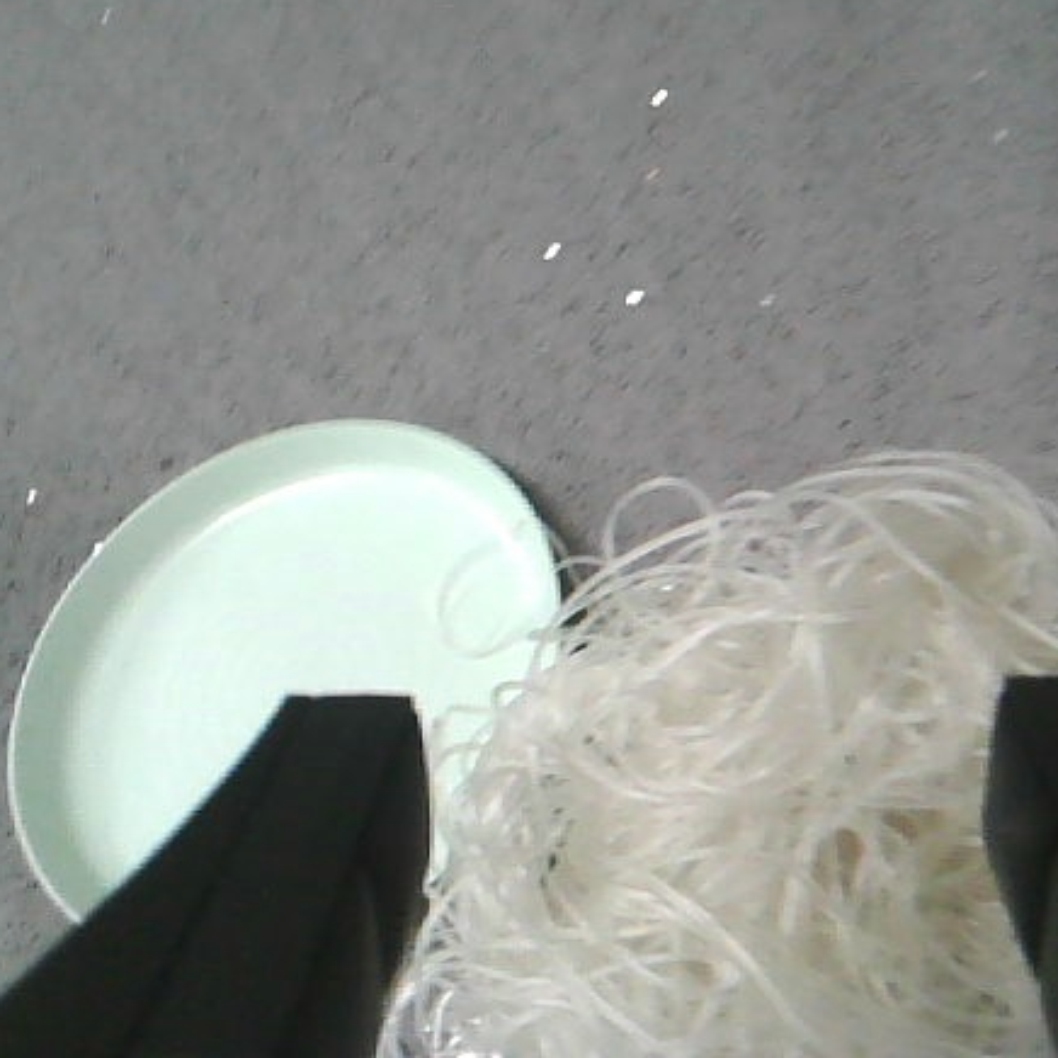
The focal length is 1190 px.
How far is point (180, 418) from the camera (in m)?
0.481
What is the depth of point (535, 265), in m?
0.487
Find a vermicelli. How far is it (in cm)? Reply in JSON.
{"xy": [760, 743], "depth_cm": 26.2}
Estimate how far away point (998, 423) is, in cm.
40.4
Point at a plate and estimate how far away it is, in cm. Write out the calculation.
Position in the image: (253, 624)
Endpoints: (10, 734), (549, 540)
Size in pixels = √((549 − 10)² + (734 − 540)²) = 573 px
Actual size ≈ 18.3 cm
Depth = focal length × actual size ÷ size in pixels = 1190 × 18.3 ÷ 573 = 38.0 cm
